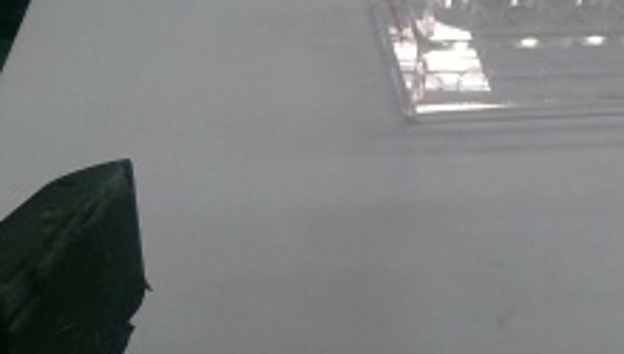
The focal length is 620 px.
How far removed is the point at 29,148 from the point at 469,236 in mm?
142

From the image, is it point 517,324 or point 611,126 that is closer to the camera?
point 517,324

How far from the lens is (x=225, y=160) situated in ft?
0.653

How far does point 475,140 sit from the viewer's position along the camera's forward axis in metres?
0.207

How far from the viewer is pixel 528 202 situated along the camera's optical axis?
0.188m

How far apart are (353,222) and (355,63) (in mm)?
77

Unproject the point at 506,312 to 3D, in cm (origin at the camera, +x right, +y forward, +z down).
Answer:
(5.2, 16.1, 3.6)

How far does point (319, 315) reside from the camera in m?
0.161

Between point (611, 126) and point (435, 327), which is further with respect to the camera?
point (611, 126)

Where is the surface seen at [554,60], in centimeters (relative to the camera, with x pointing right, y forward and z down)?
(9.1, 22.7, -4.4)

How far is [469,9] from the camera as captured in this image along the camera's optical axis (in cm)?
18.8

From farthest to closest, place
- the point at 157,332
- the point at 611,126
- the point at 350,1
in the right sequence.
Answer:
1. the point at 350,1
2. the point at 611,126
3. the point at 157,332

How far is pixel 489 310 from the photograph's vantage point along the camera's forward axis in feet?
0.533

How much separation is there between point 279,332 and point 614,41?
144 mm

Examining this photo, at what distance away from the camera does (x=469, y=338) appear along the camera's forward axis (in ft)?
0.514

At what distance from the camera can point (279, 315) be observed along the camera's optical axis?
6.33 inches

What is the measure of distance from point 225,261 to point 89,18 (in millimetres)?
137

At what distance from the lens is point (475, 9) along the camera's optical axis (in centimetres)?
18.8

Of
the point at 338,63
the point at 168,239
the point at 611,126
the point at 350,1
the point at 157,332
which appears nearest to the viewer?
the point at 157,332

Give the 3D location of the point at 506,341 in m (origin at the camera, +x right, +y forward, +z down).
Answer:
(0.050, 0.156, 0.042)

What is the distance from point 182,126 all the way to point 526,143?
0.381 feet

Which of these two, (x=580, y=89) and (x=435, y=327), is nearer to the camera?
(x=435, y=327)
